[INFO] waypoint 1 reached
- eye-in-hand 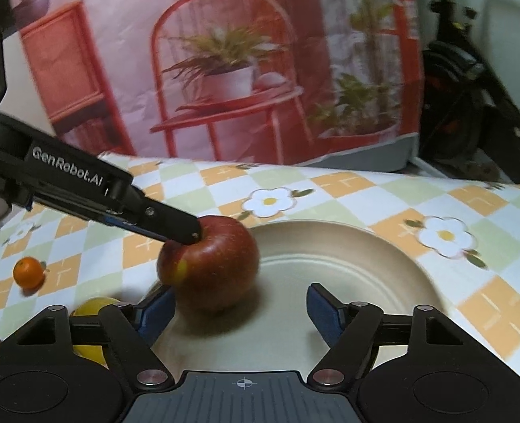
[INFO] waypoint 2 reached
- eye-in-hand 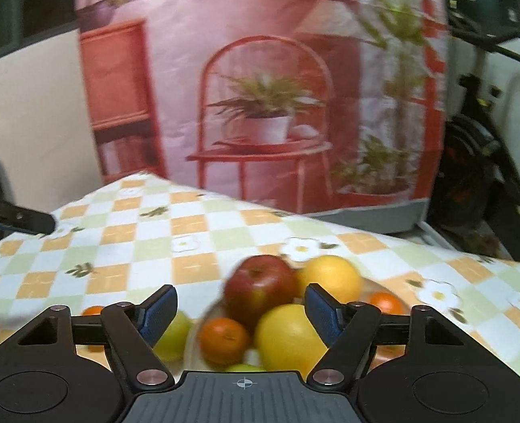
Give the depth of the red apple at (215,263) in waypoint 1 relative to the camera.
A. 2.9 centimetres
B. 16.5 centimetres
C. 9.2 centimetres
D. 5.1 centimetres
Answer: B.
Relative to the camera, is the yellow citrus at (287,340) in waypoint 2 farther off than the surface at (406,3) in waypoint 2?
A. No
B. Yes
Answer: A.
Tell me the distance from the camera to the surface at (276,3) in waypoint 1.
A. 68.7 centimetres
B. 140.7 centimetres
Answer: A.
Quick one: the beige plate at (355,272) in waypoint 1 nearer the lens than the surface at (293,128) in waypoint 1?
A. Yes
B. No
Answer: A.
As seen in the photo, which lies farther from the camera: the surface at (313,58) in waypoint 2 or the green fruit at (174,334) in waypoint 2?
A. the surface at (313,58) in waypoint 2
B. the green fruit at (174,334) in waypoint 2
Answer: A.
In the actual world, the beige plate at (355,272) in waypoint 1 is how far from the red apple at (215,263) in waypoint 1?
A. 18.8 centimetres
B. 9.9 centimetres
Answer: B.
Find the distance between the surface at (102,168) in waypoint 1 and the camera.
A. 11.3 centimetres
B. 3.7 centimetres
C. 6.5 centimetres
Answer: A.
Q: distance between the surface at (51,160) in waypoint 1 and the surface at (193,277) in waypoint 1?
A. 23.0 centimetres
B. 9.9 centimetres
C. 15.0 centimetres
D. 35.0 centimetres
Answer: B.
